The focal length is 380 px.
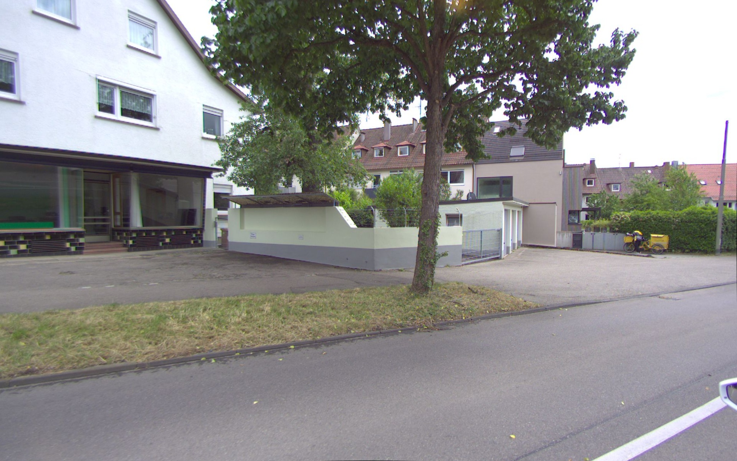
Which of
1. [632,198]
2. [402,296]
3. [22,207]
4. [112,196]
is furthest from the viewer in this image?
[632,198]

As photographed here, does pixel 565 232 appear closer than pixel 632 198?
Yes

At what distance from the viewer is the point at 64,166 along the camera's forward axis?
12.6m

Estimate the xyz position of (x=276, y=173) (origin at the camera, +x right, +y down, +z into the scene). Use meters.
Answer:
(-2.77, -1.68, 11.01)

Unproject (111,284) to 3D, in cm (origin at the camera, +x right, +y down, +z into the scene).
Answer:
(-521, 99, 759)

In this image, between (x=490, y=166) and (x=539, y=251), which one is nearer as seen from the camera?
(x=539, y=251)

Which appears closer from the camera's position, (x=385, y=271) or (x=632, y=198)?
(x=385, y=271)

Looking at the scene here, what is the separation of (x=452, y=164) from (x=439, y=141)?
29.9 m

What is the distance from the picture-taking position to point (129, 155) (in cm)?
1204

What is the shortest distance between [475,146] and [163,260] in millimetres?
9081

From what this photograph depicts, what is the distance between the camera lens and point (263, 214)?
13.7 m

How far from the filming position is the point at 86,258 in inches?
417

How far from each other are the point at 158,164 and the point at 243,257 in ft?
15.8

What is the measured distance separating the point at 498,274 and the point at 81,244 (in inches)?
517

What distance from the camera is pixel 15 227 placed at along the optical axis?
1079cm

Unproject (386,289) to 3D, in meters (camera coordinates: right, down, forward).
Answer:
(0.30, 1.08, 7.56)

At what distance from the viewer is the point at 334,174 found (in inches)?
558

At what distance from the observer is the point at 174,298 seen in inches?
263

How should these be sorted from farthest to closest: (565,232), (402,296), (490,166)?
(490,166) > (565,232) > (402,296)

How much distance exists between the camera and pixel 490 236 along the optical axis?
16303 mm

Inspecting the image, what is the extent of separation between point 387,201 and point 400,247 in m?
1.48

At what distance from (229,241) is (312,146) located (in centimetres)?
503

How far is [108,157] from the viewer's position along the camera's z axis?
39.4 ft
